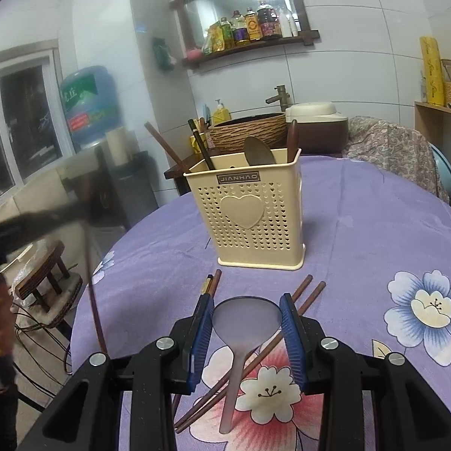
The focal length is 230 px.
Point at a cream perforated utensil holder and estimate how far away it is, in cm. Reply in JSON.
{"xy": [251, 206], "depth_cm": 27.4}
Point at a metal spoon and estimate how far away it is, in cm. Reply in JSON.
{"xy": [257, 153], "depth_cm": 28.8}
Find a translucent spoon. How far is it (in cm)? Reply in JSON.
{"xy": [245, 321], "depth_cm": 11.5}
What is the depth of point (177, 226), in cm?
49.0
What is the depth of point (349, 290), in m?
0.265
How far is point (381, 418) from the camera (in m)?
0.047
